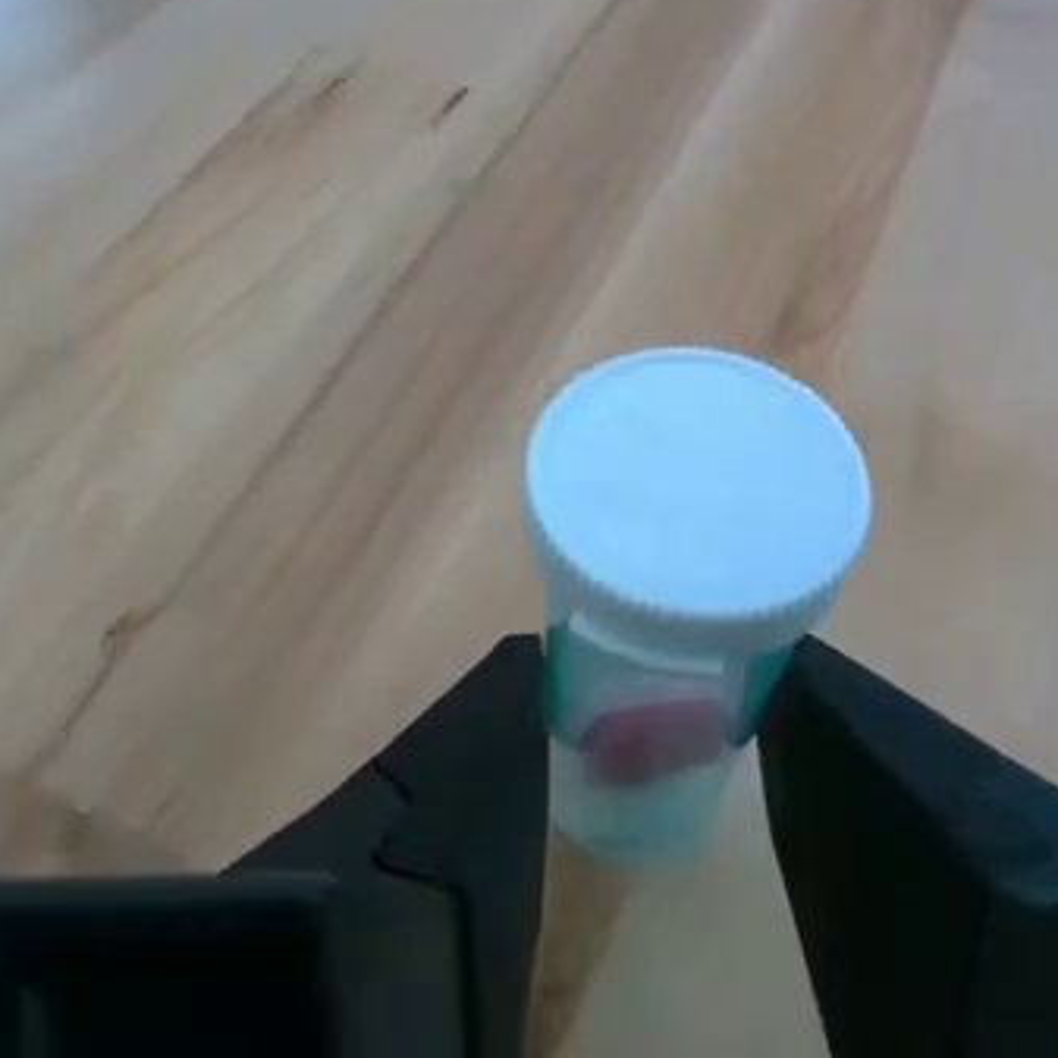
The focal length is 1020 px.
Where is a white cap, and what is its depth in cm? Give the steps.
Pixel: (701, 481)
Endpoints: (529, 500), (871, 500)
Size in the image = 871 − 529 = 342 px
Physical size ≈ 2.6 cm
Distance = focal length × physical size ÷ size in the image = 1020 × 2.6 ÷ 342 = 7.8 cm
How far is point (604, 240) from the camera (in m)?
0.196
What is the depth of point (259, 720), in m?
0.138
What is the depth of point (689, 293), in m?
0.188
